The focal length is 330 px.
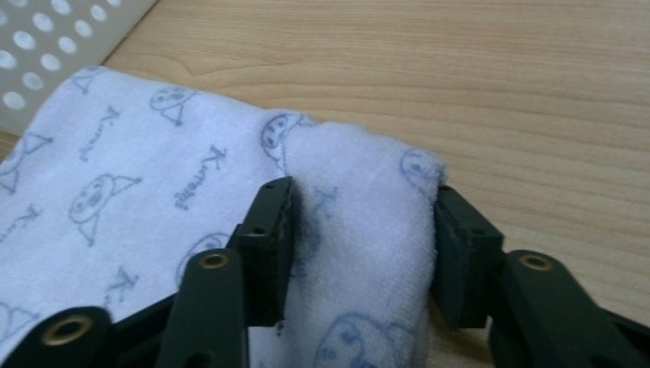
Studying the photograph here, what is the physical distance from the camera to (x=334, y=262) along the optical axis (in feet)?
0.256

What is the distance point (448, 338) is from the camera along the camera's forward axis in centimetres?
8.8

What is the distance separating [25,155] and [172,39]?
11.2cm

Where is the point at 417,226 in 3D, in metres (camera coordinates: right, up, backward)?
(0.022, -0.010, -0.079)

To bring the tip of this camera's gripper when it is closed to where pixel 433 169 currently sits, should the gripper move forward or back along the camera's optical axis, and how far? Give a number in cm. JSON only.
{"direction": "back", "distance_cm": 2.7}

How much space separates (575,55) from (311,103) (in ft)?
0.346

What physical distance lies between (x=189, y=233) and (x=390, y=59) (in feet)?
0.371

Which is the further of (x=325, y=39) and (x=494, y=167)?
(x=325, y=39)

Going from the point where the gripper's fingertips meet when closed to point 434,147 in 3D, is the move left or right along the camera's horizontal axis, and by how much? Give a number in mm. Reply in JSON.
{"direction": "right", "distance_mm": 32}

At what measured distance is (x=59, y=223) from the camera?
12.1cm

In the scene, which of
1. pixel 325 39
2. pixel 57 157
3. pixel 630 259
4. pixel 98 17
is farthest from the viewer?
pixel 98 17

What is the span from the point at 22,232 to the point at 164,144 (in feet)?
0.205

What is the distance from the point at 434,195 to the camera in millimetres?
85

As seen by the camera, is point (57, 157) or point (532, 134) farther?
point (57, 157)

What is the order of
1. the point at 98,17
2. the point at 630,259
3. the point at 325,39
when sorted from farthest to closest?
the point at 98,17
the point at 325,39
the point at 630,259

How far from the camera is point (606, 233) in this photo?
0.312 ft

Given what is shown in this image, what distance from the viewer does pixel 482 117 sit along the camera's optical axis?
0.408 ft

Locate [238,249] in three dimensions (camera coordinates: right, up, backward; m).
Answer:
(-0.018, -0.013, -0.069)

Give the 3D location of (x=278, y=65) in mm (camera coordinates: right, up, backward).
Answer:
(-23, 62, -171)

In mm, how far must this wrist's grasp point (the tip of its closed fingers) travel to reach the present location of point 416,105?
55

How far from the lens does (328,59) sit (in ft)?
0.534

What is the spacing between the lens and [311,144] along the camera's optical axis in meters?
0.092

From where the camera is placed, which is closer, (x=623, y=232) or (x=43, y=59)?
(x=623, y=232)

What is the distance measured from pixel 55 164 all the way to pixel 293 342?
133mm

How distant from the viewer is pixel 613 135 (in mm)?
108

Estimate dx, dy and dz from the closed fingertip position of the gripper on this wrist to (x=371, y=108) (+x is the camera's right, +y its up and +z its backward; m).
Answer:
(0.011, 0.041, -0.028)
